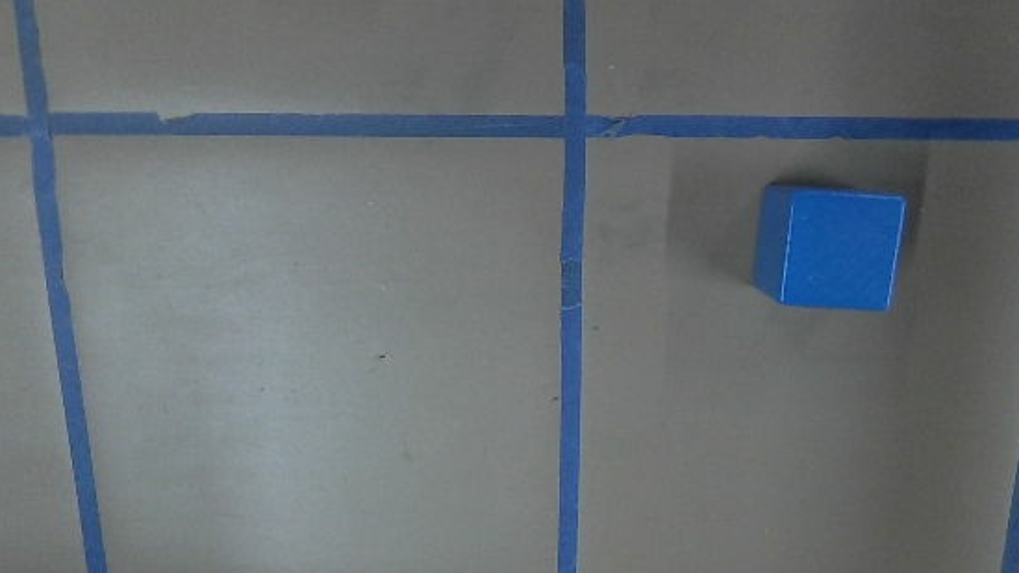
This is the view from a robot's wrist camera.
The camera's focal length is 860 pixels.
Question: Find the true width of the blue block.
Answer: 0.062 m

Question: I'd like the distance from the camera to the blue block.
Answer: 0.369 m

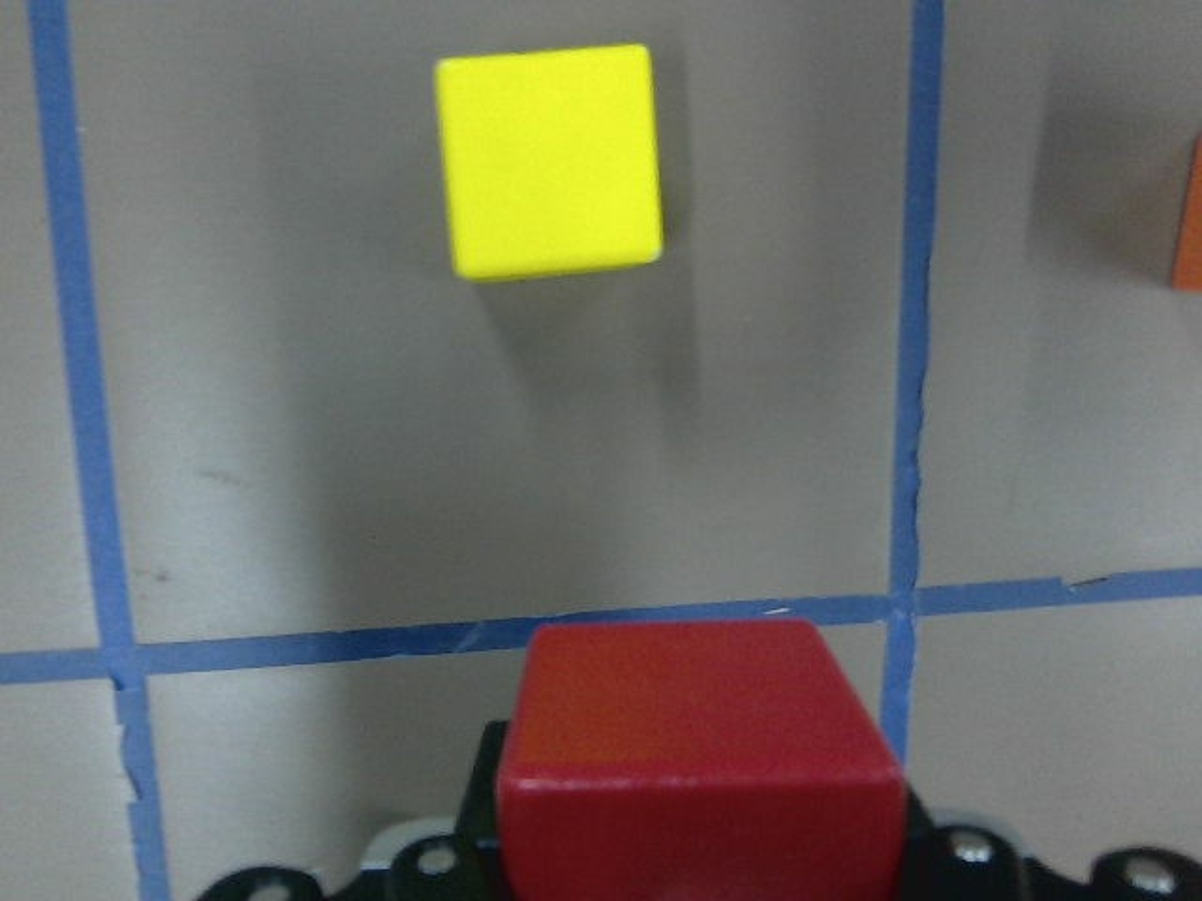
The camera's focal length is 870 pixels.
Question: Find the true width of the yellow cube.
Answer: 0.049 m

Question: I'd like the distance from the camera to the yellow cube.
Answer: 0.198 m

